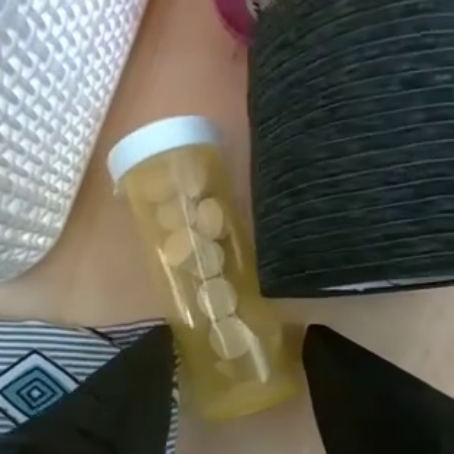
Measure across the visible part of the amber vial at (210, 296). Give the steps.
Actual size ≈ 7.0 cm
Edges: (153, 122), (249, 413)
Size in the image = √((249 − 153)² + (413 − 122)²) = 306 px
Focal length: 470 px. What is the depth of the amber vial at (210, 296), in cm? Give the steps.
Distance from the camera = focal length × actual size ÷ size in the image = 470 × 7.0 ÷ 306 = 10.8 cm
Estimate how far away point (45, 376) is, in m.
0.115
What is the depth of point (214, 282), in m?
0.106
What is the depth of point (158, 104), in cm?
14.1
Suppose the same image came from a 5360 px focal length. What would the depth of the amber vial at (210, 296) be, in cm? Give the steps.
Distance from the camera = focal length × actual size ÷ size in the image = 5360 × 7.0 ÷ 306 = 122.6 cm
